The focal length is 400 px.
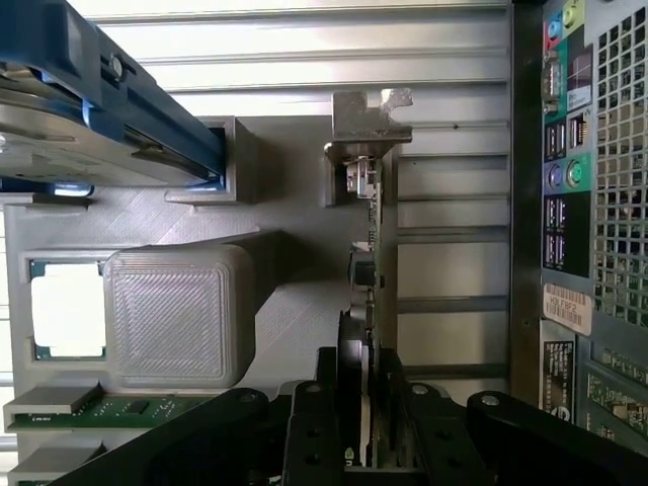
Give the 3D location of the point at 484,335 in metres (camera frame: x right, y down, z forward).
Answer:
(0.091, 0.050, 0.225)

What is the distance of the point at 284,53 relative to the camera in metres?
0.218

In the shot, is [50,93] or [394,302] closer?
[50,93]

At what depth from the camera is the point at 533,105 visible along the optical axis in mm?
198

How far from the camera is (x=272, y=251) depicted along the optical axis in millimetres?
195

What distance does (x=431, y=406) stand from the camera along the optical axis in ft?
0.320

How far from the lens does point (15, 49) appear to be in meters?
0.060

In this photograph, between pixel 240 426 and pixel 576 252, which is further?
pixel 576 252

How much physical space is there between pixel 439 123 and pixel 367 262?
0.115 meters

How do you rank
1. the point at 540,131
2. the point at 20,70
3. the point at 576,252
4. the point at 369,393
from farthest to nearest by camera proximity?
the point at 540,131 > the point at 576,252 > the point at 369,393 > the point at 20,70

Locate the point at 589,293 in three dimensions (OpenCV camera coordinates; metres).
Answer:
(0.113, 0.019, 0.167)

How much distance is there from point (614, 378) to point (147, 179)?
0.232 meters

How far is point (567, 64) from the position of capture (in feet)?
0.584

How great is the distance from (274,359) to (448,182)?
0.137 meters

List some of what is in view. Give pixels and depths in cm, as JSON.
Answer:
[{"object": "thin gpu", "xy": [367, 273], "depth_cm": 14.4}, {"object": "square silver processor chip", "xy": [65, 309], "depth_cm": 20.4}, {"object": "grey printed plastic fixture", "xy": [289, 304], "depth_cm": 21.7}]

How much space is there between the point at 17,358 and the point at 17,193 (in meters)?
0.100

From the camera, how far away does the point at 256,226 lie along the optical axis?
0.215 metres

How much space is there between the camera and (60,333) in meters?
0.205
